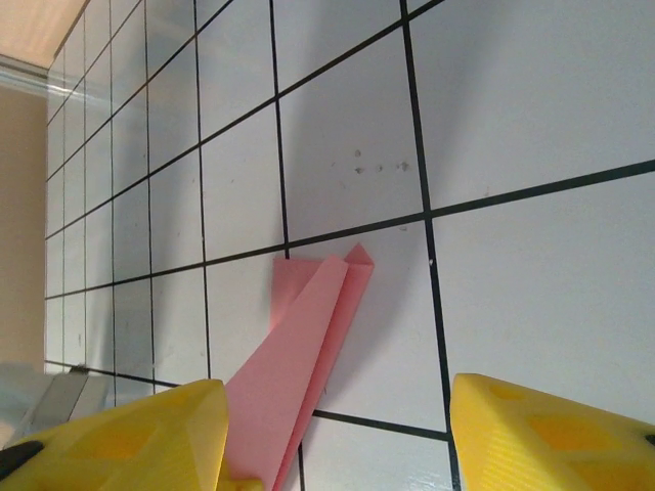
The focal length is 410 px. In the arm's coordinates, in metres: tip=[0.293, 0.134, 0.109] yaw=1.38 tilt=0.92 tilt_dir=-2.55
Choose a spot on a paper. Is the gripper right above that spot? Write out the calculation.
Paper: at (273, 391)
Spot straight below the gripper: (499, 354)
Gap right in the picture ~ -0.110 m
Gap up in the picture ~ -0.024 m
Picture right, in the arm's axes = (cos(yaw), sin(yaw)) = (cos(1.38), sin(1.38)) = (0.190, 0.982)
Picture up, in the arm's axes = (-sin(yaw), cos(yaw)) = (-0.982, 0.190)
Move = gap right * picture right + gap up * picture up = -0.110 * (0.190, 0.982) + (-0.024) * (-0.982, 0.190) = (0.003, -0.113) m
New position = tip + move = (0.293, 0.134) + (0.003, -0.113) = (0.296, 0.021) m
Length of the move = sqrt(0.003**2 + (-0.113)**2) = 0.113 m
Lined up (within 0.02 m)? 0.113 >= 0.02, so no
